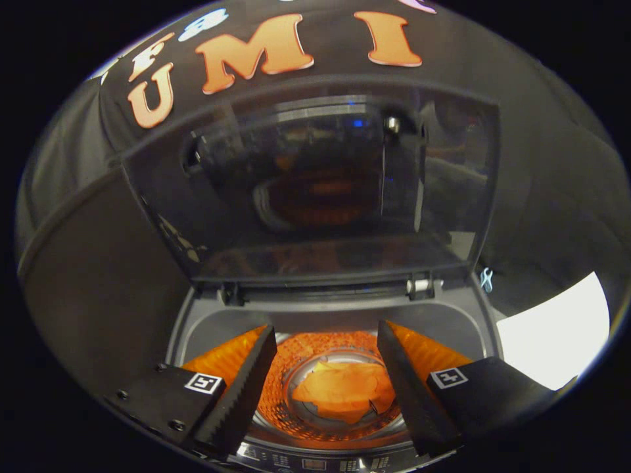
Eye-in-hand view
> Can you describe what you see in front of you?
My two gripper fingers are over an open top-loading washing machine with an orange cloth inside its drum, and large letters are on the dark surface behind it.
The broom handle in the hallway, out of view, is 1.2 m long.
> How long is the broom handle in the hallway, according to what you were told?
1.2 m
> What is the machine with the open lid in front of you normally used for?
Washing clothes
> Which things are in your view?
A washing machine with its lid open, an orange cloth, large letters, a white sheet-like object and my gripper fingers.
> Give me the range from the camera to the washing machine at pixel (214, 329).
The depth is 249mm.
